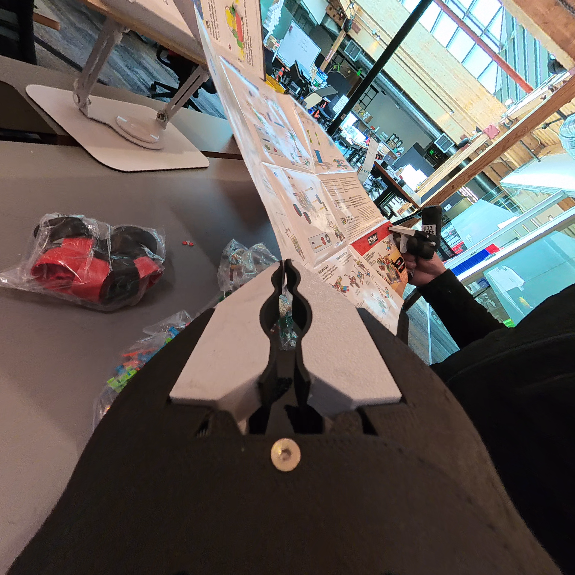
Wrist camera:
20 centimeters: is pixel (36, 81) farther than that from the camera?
yes

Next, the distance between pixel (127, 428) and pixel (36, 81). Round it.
55 centimeters

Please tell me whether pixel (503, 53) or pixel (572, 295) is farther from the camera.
pixel (503, 53)

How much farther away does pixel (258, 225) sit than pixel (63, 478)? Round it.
33 centimeters

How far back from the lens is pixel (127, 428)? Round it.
6 centimeters

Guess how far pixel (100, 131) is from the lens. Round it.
36 centimeters

